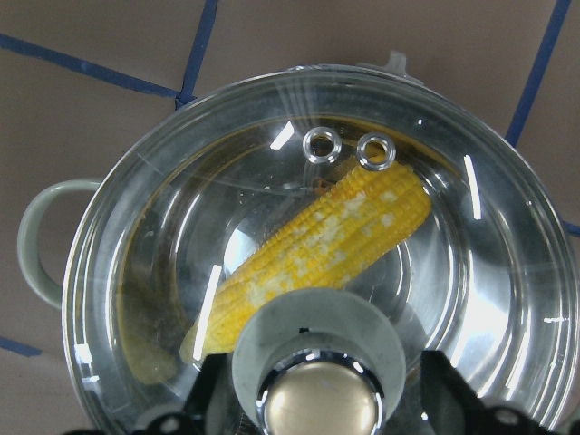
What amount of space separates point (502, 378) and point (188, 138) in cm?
20.4

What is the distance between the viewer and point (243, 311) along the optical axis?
24.4cm

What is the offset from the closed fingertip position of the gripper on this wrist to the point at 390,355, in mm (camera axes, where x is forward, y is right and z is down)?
(1, 26, -5)

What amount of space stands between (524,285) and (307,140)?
0.132 metres

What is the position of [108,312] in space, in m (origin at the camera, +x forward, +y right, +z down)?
(0.215, -0.094, 0.048)

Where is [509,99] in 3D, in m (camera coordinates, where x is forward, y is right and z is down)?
(0.310, 0.160, -0.087)

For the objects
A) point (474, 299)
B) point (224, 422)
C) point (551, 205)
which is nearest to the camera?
point (224, 422)

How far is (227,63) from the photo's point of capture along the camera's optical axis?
313 mm

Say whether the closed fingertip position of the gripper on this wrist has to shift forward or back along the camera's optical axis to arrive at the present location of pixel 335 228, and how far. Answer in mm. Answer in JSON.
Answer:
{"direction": "forward", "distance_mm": 73}

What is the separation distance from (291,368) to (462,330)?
0.162 metres

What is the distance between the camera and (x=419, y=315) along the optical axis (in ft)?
0.958

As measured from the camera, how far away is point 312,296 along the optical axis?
16.4cm

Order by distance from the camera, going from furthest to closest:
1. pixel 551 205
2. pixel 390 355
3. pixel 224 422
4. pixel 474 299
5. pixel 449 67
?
pixel 449 67 → pixel 474 299 → pixel 551 205 → pixel 390 355 → pixel 224 422

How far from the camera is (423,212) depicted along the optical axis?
0.235 metres

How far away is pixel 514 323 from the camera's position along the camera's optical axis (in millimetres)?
221

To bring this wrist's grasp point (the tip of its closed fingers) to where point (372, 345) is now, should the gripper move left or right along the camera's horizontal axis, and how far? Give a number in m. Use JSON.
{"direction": "right", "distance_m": 0.018}

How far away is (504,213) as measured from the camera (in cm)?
20.7

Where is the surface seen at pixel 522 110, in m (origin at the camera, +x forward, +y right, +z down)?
(0.311, 0.170, -0.079)

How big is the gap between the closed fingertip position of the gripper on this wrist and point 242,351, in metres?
0.033

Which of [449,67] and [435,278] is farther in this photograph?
[449,67]

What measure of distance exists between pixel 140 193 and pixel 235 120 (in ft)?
0.189

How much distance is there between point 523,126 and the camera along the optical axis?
0.313 metres

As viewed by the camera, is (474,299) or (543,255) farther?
(474,299)

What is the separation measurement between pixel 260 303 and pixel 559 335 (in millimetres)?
153

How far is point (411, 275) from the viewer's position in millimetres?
292

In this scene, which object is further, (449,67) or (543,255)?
(449,67)

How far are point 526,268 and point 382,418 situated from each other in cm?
11.6
